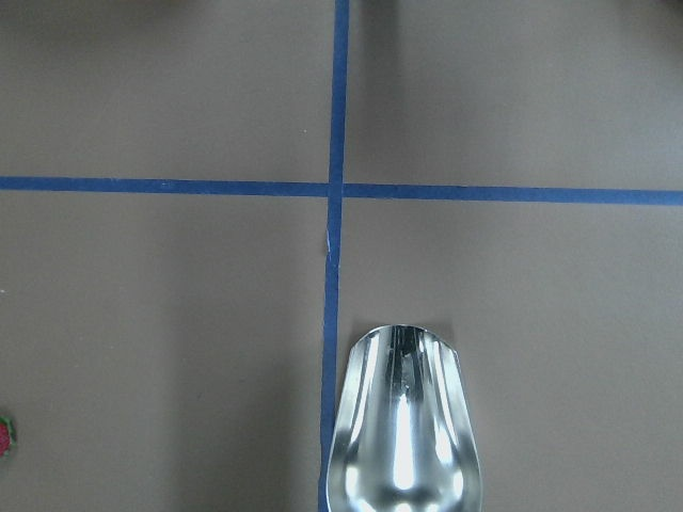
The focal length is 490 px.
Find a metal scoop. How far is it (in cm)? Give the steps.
Position in the image: (403, 452)
Edges: (336, 418), (469, 418)
Size in the image = 469 - 336 = 133 px
Physical size ≈ 8.9 cm
Depth = focal length × physical size / size in the image = 490 × 8.9 / 133 = 32.8 cm
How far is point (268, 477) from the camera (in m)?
0.356
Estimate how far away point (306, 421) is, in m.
0.355
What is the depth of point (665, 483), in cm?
34.4
